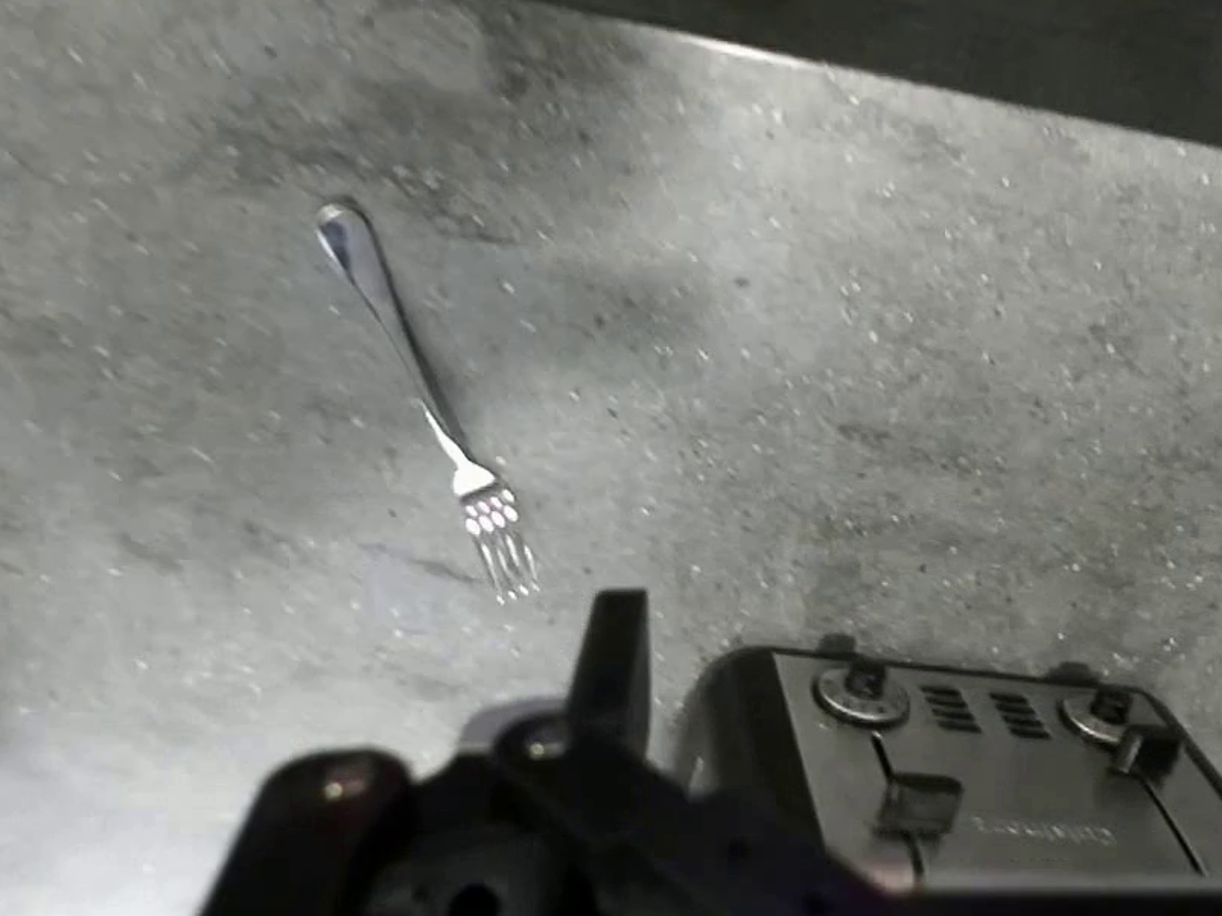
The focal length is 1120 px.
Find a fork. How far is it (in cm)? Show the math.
Location: (487, 499)
Edges: (335, 200), (529, 594)
Size in pixels = sqrt((529 - 335)**2 + (594 - 200)**2) = 439 px
True size ~ 21.1 cm
Distance from the camera = focal length * true size / size in pixels = 1120 * 21.1 / 439 = 53.8 cm
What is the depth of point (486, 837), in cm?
11.1
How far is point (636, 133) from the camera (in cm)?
48.3
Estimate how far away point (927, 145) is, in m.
0.501
